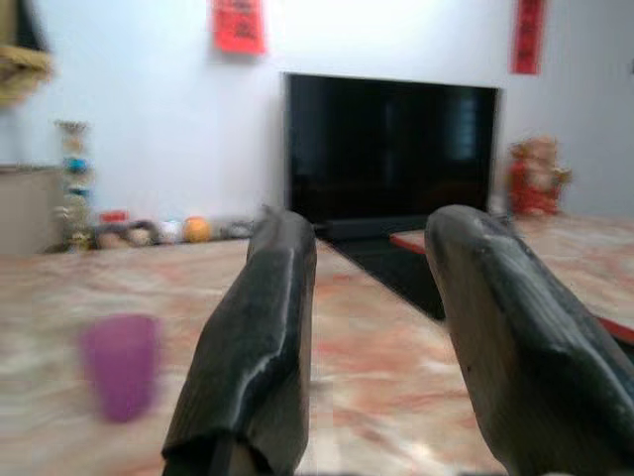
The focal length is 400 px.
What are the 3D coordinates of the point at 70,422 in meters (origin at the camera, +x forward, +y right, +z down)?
(0.366, -0.230, 0.179)

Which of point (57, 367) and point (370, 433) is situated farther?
point (57, 367)

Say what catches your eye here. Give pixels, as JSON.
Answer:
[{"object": "cup", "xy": [120, 377]}]

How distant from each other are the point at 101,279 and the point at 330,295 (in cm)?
46.4

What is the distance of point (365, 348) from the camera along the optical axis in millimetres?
494

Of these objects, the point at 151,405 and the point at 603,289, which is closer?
the point at 151,405

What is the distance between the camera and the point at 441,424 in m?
0.358

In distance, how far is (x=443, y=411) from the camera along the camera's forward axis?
378 millimetres

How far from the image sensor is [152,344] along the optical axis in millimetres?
377

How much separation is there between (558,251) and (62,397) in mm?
970

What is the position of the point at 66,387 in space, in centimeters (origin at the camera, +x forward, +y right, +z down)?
(41.7, -26.6, 16.6)

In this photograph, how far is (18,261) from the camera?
883 mm

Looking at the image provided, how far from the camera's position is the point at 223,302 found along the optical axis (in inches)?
2.55

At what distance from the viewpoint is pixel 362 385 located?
16.48 inches

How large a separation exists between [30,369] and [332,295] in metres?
0.419

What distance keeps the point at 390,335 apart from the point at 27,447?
1.306ft

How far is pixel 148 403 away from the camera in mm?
385

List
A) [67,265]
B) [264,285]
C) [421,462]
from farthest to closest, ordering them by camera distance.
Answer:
[67,265], [421,462], [264,285]
